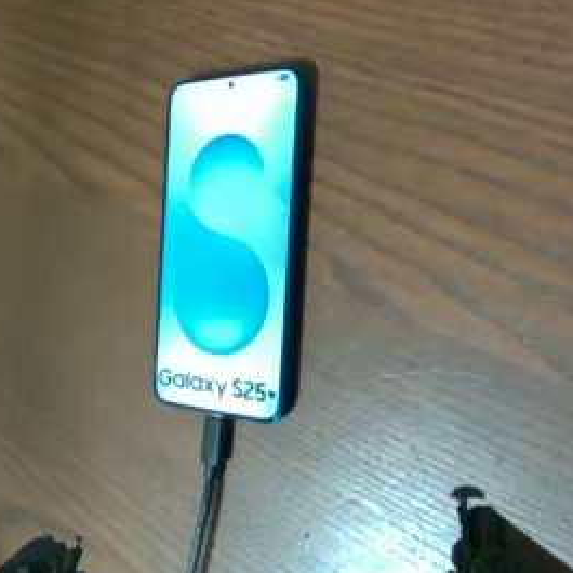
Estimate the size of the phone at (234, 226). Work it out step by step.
Real size: about 15.8 cm
Edge pixels: (224, 414), (243, 70)
Size in the image = sqrt((243 - 224)^2 + (414 - 70)^2) = 345 px
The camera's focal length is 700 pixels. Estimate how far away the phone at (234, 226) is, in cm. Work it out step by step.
Distance from the camera = focal length * real size / size in the image = 700 * 15.8 / 345 = 32.1 cm
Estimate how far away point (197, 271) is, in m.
0.335
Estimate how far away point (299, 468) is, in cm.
31.6
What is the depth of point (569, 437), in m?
0.255
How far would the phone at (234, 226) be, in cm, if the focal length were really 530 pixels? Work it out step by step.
Distance from the camera = focal length * real size / size in the image = 530 * 15.8 / 345 = 24.3 cm
